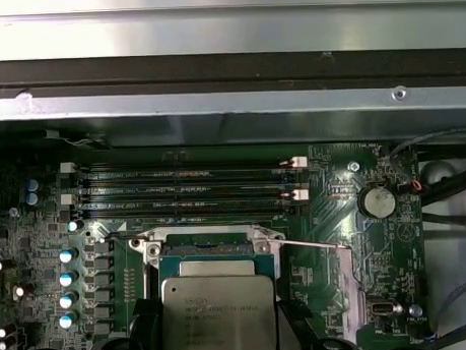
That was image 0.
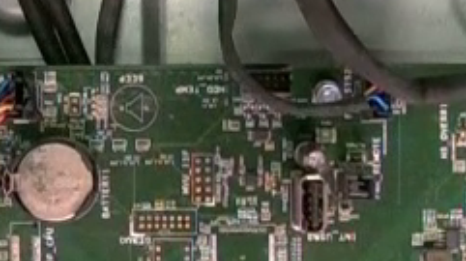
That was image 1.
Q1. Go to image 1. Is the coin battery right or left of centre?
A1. Left.

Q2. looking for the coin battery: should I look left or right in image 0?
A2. Right.

